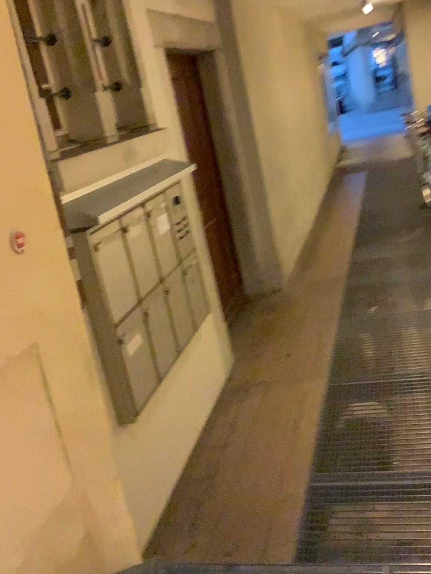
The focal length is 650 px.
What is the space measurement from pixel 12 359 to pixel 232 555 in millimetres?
1334

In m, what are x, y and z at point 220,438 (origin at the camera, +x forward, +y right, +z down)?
(3.52, 0.03, 0.82)

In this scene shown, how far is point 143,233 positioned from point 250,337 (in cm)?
198

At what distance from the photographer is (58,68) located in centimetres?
286

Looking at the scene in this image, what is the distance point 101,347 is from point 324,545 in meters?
1.11

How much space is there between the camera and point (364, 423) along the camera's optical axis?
341 cm

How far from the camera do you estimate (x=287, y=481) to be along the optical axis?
3049 millimetres

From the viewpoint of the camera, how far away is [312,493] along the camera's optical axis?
9.59ft

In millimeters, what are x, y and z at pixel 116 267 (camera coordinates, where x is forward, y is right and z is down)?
(2696, -413, -82)

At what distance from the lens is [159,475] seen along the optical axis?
2.94 m

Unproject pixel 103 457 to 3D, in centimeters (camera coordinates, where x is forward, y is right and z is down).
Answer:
(224, -38, 58)

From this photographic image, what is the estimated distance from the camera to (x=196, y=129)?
193 inches

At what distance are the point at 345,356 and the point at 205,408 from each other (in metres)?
1.07

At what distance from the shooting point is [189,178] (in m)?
3.60

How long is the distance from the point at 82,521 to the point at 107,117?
1840 millimetres

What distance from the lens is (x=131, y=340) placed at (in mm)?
2798

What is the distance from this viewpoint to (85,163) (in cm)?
271
